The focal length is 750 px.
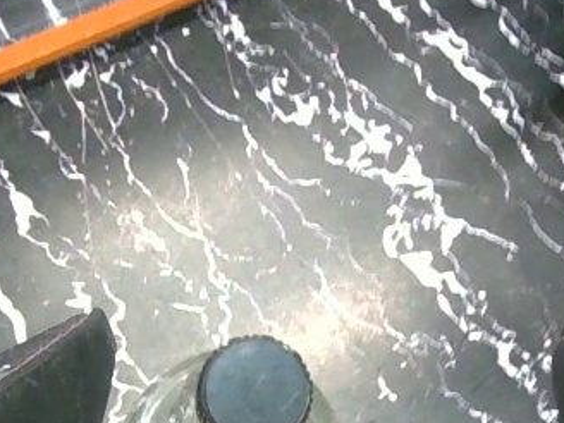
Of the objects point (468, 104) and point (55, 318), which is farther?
point (468, 104)

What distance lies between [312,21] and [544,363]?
290 mm

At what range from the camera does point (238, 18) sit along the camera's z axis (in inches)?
21.37

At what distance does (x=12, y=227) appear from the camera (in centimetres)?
45.8

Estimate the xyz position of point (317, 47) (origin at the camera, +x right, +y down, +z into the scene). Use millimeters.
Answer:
(27, -117, 539)

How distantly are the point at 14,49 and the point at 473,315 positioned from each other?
33.5 centimetres

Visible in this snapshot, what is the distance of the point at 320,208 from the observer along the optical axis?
0.484 metres

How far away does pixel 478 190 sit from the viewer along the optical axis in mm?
503

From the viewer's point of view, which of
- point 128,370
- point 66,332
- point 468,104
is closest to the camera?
point 66,332

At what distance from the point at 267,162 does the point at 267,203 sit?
30mm

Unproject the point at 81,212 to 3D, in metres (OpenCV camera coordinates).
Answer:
(-0.121, 0.001, 0.467)

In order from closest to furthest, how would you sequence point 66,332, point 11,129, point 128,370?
1. point 66,332
2. point 128,370
3. point 11,129

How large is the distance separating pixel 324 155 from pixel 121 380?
195 millimetres

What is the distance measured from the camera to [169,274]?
455 millimetres

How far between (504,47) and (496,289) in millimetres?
198

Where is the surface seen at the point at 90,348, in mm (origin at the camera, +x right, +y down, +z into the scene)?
(-35, 25, 139)

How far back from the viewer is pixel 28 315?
43.5 centimetres

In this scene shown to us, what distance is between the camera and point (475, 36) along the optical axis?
1.837ft

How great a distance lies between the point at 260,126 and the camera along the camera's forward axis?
0.506m

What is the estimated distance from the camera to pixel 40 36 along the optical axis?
491 mm

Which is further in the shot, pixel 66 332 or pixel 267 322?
pixel 267 322

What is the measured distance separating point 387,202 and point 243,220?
9.7 cm
